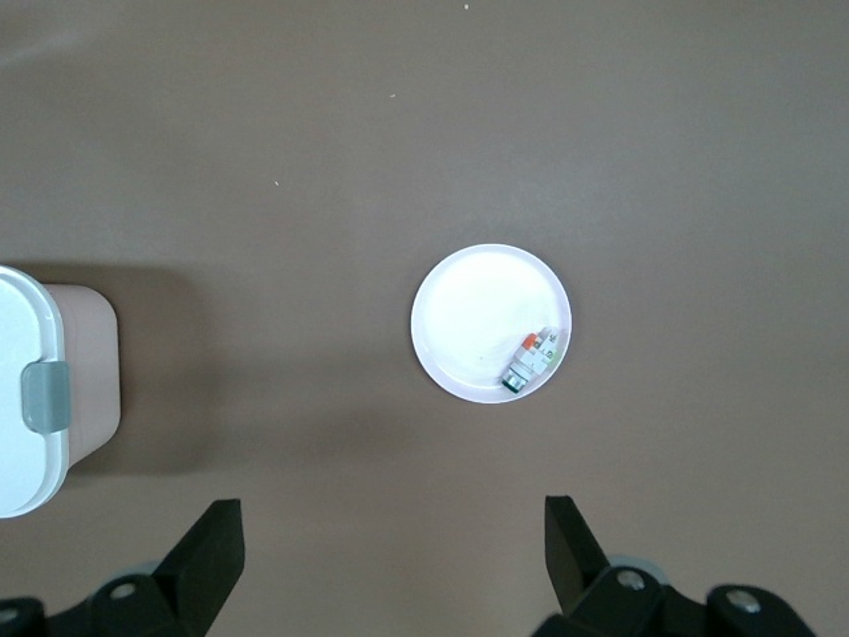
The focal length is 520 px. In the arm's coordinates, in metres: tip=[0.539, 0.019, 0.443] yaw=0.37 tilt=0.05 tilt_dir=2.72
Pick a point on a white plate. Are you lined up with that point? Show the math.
White plate: at (464, 312)
Spot straight below the gripper: (428, 341)
Gap right in the image ≈ 0.043 m
Gap up in the image ≈ 0.033 m
Image right, in the arm's axes = (cos(yaw), sin(yaw)) = (cos(0.37), sin(0.37)) = (0.932, 0.362)
Image up, in the arm's axes = (-sin(yaw), cos(yaw)) = (-0.362, 0.932)
Move = gap right × image right + gap up × image up = 0.043 × (0.932, 0.362) + 0.033 × (-0.362, 0.932) = (0.028, 0.046) m
Goal = tip + move = (0.539, 0.019) + (0.028, 0.046) = (0.567, 0.065) m
Distance to move = √(0.028² + 0.046²) = 0.054 m
Lined up (within 0.02 m)? 0.054 ≥ 0.02, so no
